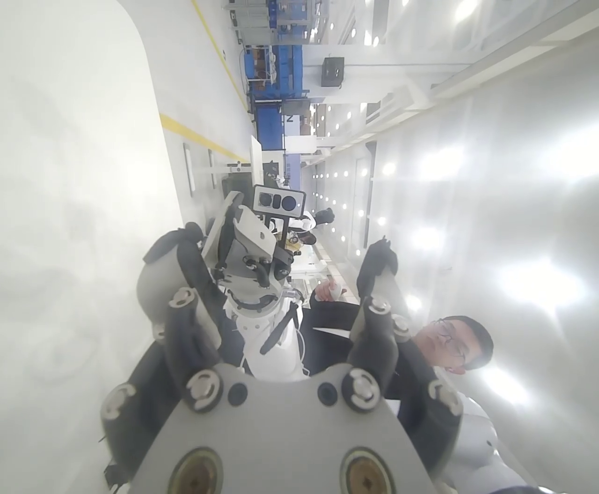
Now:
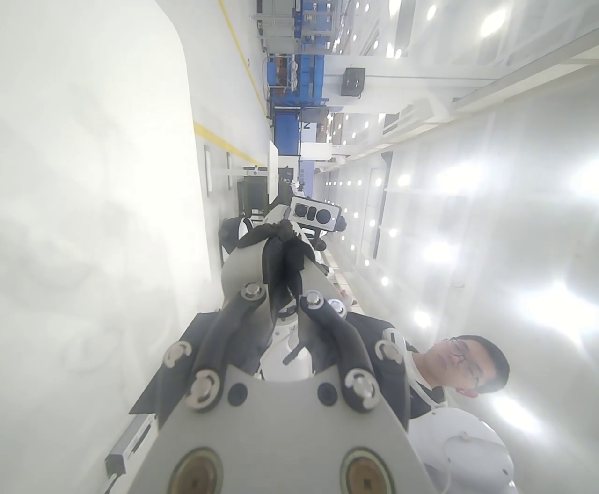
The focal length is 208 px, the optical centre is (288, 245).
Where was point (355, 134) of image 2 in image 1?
[338, 126]
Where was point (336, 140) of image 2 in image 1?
[320, 132]
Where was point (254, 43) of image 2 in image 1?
[228, 35]
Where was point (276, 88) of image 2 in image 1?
[255, 81]
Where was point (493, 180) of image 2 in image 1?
[473, 164]
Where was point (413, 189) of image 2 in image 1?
[398, 177]
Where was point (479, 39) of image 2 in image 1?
[454, 25]
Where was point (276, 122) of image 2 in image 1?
[258, 116]
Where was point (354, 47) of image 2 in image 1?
[332, 36]
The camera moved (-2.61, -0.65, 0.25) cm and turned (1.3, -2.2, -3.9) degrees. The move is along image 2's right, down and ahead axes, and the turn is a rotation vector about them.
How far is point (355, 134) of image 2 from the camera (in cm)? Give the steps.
In image 1: (338, 126)
Lens distortion: small
With the camera's turn undone = (338, 126) rotated by (-1.3, 2.2, 3.9) degrees = (354, 135)
Shift in x = 354 − 355 = -1 px, too small to triangulate
Depth by eye ≈ 617.0 cm
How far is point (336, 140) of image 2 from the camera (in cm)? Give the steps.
In image 1: (320, 132)
Lens distortion: small
With the camera's turn undone = (320, 132) rotated by (-1.3, 2.2, 3.9) degrees = (335, 140)
Shift in x = 335 − 336 = -1 px, too small to triangulate
Depth by eye ≈ 615.1 cm
